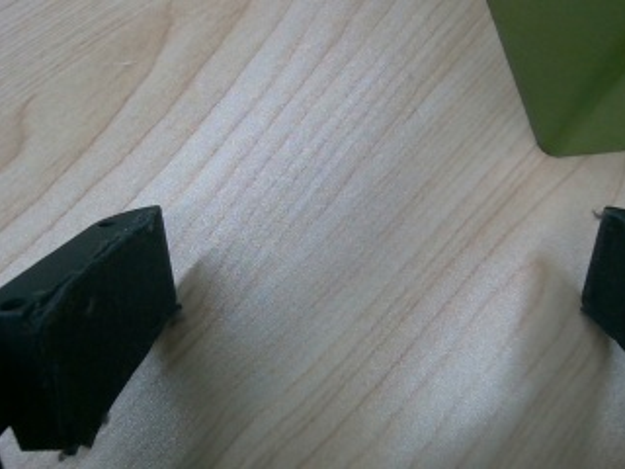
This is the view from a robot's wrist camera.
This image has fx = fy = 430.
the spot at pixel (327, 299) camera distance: 3.7 inches.
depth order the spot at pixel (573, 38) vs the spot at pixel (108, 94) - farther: The spot at pixel (108, 94).
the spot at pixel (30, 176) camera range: 4.4 inches.
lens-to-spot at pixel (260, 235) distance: 4.0 inches.
